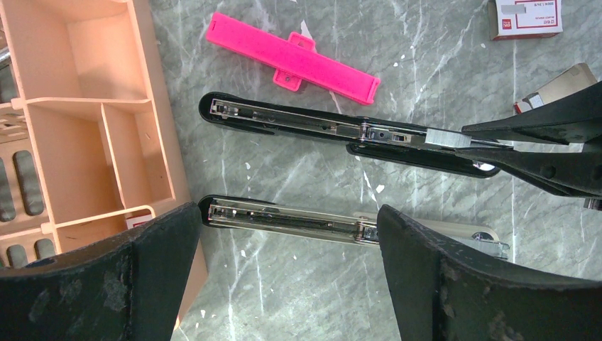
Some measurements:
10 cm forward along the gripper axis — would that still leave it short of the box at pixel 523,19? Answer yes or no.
Yes.
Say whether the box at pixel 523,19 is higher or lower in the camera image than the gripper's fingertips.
Higher.
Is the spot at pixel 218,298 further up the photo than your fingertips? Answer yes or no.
No.
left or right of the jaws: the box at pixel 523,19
Right.
